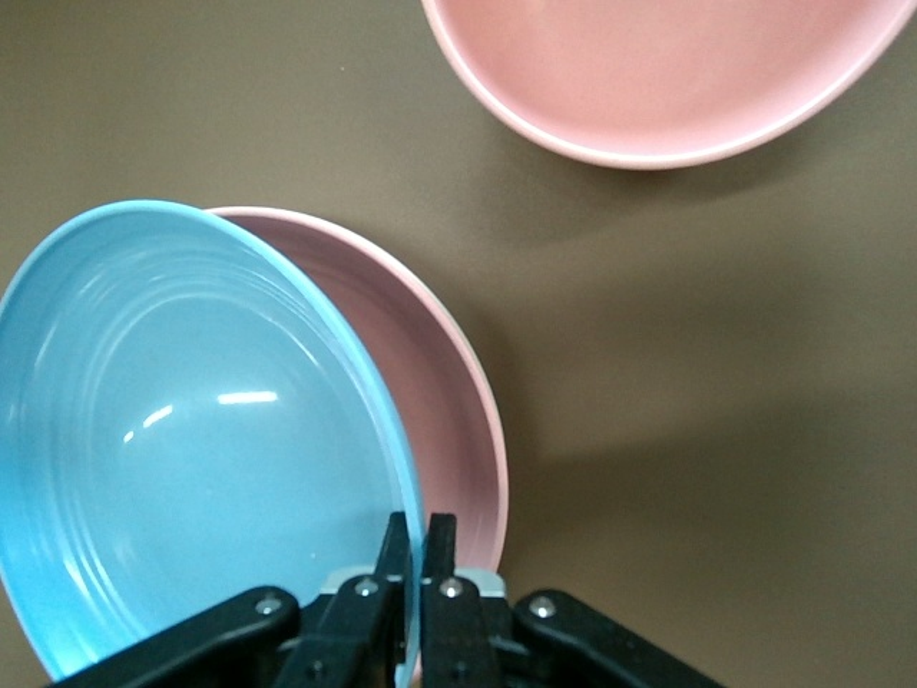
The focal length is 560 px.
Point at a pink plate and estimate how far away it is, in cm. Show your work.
Position in the image: (446, 416)
Opposite edges: (294, 212), (507, 514)
Span in pixels = sqrt((507 - 294)**2 + (514 - 212)**2) = 370 px
Actual span ~ 13.6 cm
Distance from the camera = focal length * actual span / span in pixels = 560 * 13.6 / 370 = 20.6 cm
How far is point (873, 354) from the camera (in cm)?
20.0
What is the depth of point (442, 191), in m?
0.219
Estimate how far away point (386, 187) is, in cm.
22.3
